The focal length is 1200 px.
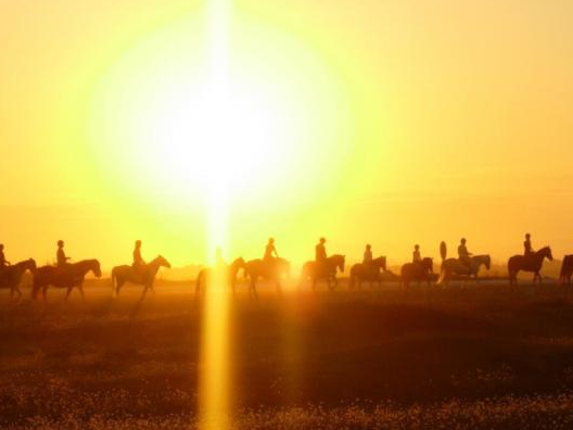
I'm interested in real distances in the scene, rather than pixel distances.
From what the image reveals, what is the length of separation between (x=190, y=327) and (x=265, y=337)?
313 cm

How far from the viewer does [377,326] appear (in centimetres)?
3891

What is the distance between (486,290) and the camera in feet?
184

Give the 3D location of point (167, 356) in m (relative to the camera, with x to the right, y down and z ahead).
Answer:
(-3.34, 3.98, 33.68)

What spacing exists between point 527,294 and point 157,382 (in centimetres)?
2720

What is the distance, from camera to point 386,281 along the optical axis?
2994 inches

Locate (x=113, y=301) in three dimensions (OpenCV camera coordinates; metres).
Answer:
(-7.63, 3.80, 52.84)

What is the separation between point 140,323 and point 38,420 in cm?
1929

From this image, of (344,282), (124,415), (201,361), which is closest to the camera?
(124,415)

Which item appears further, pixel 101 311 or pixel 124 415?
pixel 101 311

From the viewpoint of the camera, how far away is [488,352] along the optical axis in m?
29.5

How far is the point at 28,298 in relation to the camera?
189 feet

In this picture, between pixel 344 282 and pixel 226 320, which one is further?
pixel 344 282

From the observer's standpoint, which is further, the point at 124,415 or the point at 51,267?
the point at 51,267

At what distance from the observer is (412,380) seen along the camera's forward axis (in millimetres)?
26871

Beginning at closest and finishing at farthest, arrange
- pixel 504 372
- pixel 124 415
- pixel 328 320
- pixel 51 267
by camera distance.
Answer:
pixel 124 415, pixel 504 372, pixel 328 320, pixel 51 267

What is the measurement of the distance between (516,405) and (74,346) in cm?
1765

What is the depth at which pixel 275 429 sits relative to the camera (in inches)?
787

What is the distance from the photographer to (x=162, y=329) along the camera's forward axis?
39984 mm

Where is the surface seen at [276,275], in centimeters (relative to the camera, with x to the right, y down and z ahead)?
(-47, 277, 5518)

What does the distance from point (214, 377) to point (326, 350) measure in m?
6.96

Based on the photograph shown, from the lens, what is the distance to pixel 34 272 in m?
54.1

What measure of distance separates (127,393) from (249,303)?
24235 mm
